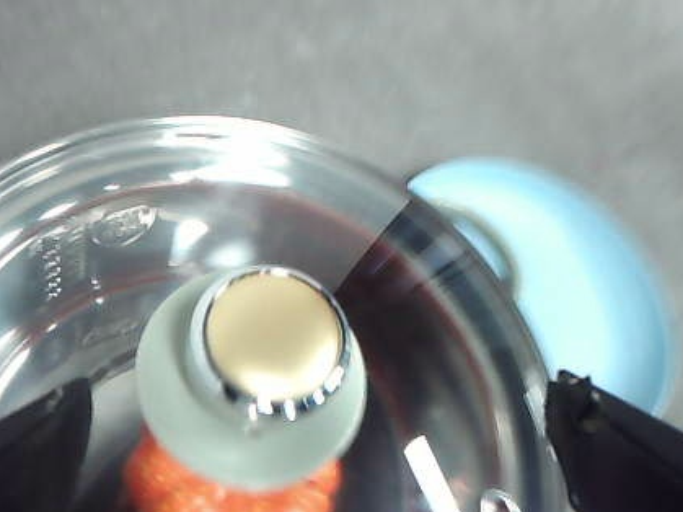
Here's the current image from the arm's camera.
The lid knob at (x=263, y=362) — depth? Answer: 20.0 centimetres
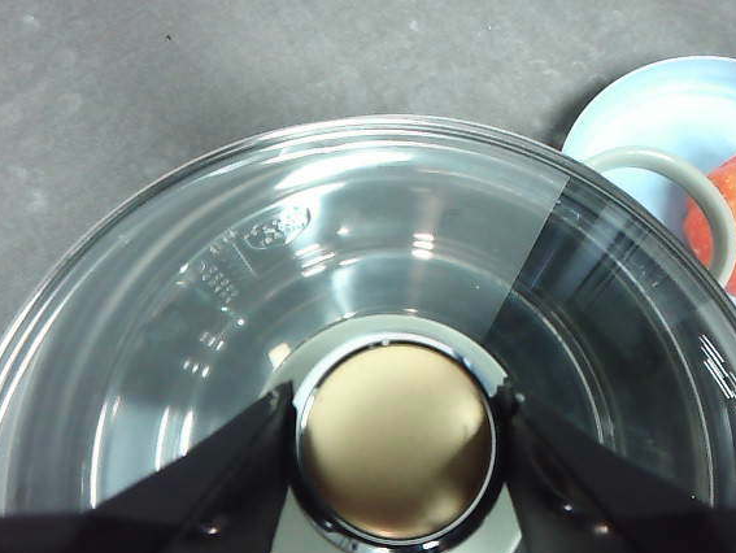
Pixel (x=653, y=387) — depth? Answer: 18.0 centimetres
